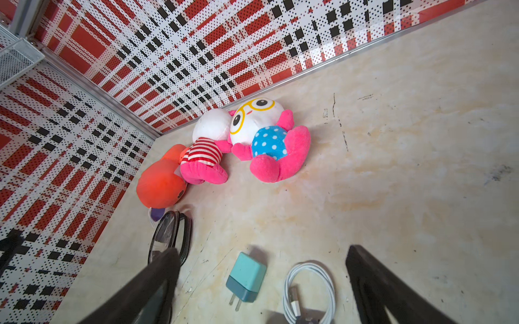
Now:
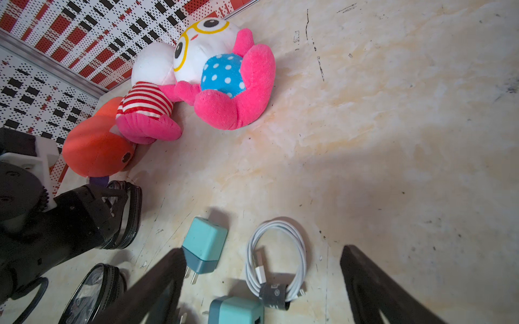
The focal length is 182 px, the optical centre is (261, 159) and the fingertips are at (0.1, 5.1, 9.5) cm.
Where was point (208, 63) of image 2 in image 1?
[259, 132]
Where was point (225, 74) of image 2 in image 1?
[272, 142]
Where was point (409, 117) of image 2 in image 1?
[417, 189]
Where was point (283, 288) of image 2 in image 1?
[316, 321]
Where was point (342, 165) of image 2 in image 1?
[364, 222]
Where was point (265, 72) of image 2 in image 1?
[303, 144]
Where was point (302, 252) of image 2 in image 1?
[332, 292]
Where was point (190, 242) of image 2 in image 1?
[237, 273]
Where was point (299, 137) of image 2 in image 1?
[328, 194]
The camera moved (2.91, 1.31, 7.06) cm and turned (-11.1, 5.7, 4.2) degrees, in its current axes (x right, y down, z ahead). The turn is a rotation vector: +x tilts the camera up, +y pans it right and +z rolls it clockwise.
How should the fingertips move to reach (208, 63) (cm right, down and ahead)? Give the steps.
Match in image 1: (259, 132)
Lens distortion: small, but non-square pixels can throw off triangulation
Depth by eye ≈ 24.4 cm
Right of the camera ≈ -7.0 cm
Down from the camera ≈ -12.1 cm
Offset = (right, down, depth) - fingertips = (-7.0, -12.1, 24.4) - (0.1, 5.1, 9.5) = (-7.1, -17.2, 14.9) cm
If I closed now, would that point be between the fingertips? no
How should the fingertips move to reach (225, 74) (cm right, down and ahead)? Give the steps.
Match in image 1: (272, 142)
Lens distortion: small, but non-square pixels can throw off triangulation
Depth by eye ≈ 22.6 cm
Right of the camera ≈ -4.5 cm
Down from the camera ≈ -9.8 cm
Offset = (right, down, depth) - fingertips = (-4.5, -9.8, 22.6) - (0.1, 5.1, 9.5) = (-4.6, -14.9, 13.1) cm
If I closed now, would that point be between the fingertips? no
